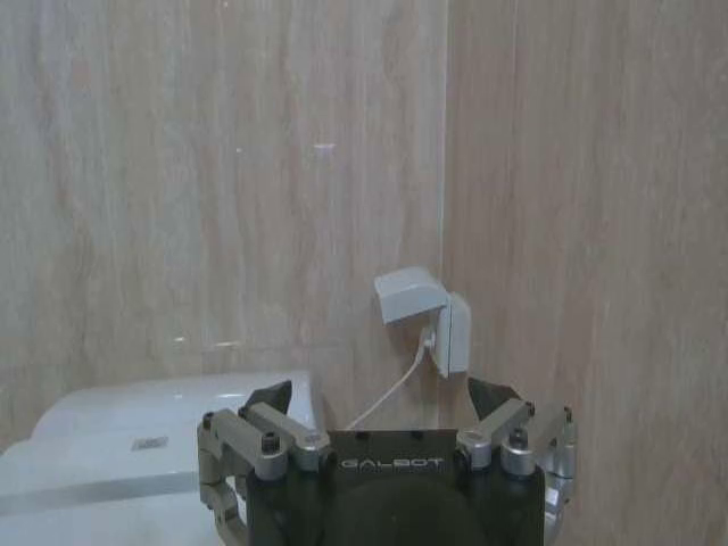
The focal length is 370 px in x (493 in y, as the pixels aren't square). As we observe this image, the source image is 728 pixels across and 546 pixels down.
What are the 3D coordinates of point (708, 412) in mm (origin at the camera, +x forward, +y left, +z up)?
(265, -246, -73)

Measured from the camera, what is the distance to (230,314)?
0.720 meters

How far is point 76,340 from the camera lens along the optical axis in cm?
68.9

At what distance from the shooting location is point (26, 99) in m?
0.625

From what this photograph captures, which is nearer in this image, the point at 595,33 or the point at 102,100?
the point at 595,33

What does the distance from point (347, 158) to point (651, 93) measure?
19.22 inches

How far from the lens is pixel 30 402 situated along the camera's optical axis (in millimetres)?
693

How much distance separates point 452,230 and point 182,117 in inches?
20.14

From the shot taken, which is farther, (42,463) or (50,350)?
(50,350)

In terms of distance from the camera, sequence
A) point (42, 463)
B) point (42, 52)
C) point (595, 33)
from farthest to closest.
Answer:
1. point (42, 52)
2. point (42, 463)
3. point (595, 33)

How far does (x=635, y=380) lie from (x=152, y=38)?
779 mm

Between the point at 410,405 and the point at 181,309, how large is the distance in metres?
0.483

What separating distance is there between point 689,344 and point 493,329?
28.7 cm

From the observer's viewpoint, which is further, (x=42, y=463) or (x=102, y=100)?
(x=102, y=100)

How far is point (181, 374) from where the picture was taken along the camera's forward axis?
2.376 ft

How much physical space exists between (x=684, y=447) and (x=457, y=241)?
428 mm

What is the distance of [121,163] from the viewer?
654mm

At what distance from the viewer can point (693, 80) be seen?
0.272 meters

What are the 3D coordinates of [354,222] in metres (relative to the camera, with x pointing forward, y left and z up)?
(0.725, 0.026, 0.082)

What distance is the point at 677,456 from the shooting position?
28.7 centimetres

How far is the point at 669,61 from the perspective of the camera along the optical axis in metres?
0.290

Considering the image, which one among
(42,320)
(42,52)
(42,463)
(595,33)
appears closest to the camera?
(595,33)

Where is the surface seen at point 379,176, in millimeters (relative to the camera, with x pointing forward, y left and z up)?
(718, -23, 147)
